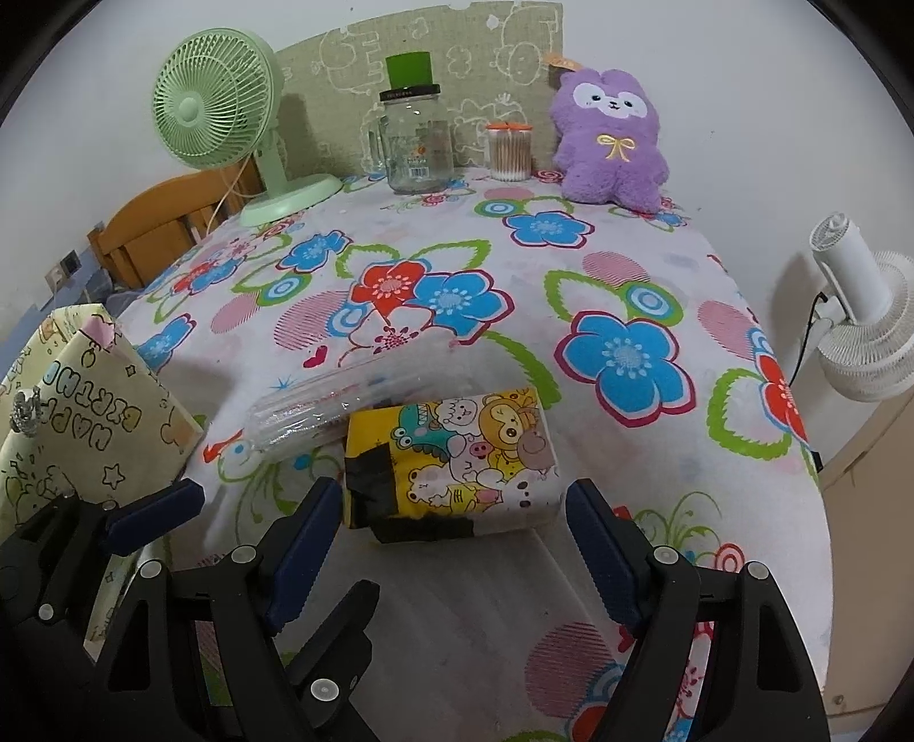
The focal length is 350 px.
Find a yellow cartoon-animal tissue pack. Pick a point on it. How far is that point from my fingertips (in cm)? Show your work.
Where the fingertips would meet: pixel (457, 488), depth ≈ 12.9 cm
Yellow cartoon-animal tissue pack: pixel (461, 467), depth ≈ 11.2 cm
Ahead = object depth - fingertip depth = 11.2 - 12.9 = -1.7 cm
Right of the fingertips ≈ 0.1 cm
Down from the fingertips ≈ -1.2 cm
Distance = √(ahead² + right² + down²) = √((-1.7)² + 0.1² + (-1.2)²) = 2.1 cm
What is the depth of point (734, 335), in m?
0.18
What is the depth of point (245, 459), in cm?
15.5
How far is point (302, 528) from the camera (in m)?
0.08
